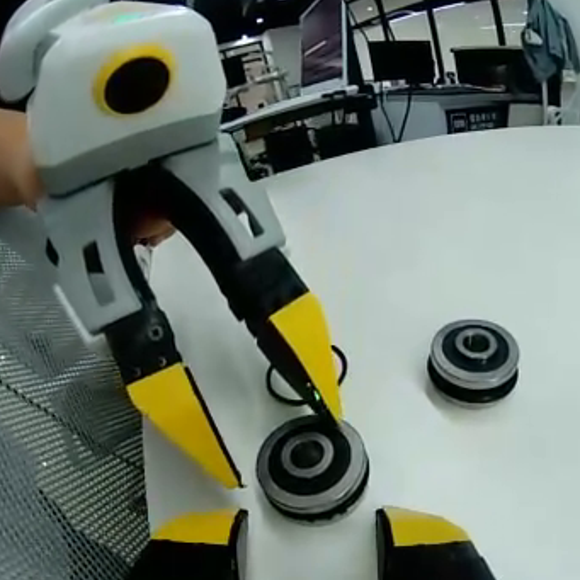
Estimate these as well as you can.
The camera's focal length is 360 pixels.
the depth at the small metal wheel at <312, 460>?
Answer:
12.4cm.
Before I pick it up, is the small metal wheel at <312, 460> wider than 8cm? (yes/no)
Answer:
No
